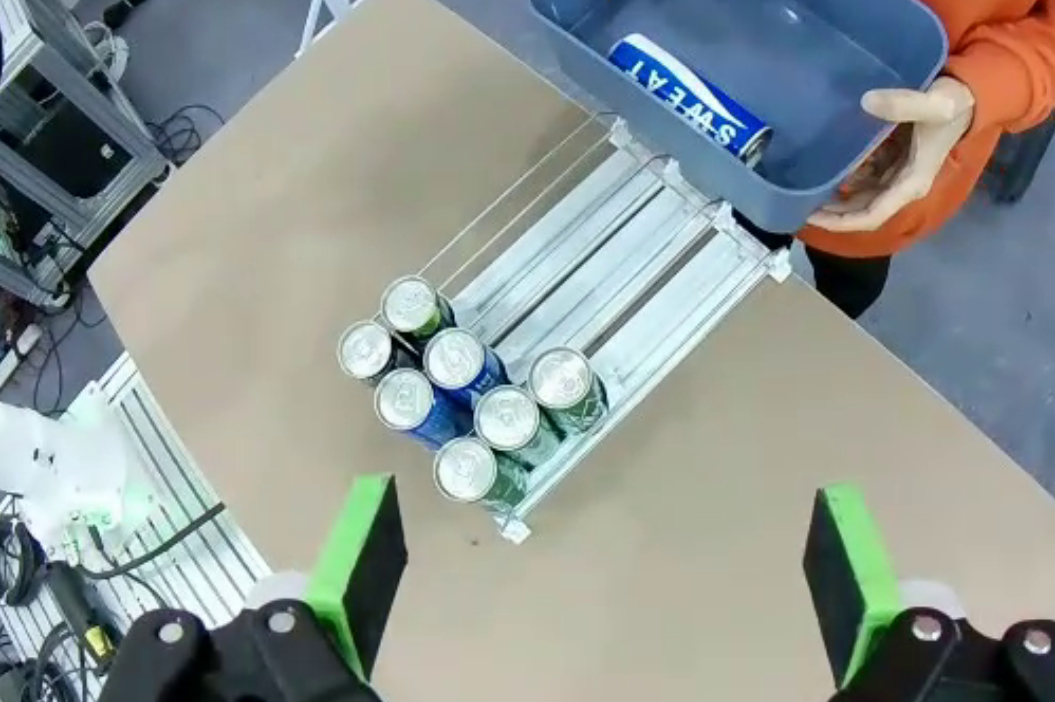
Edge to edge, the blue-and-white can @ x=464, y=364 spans 6.2 cm.
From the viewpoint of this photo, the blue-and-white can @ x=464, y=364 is 60.9 cm away.
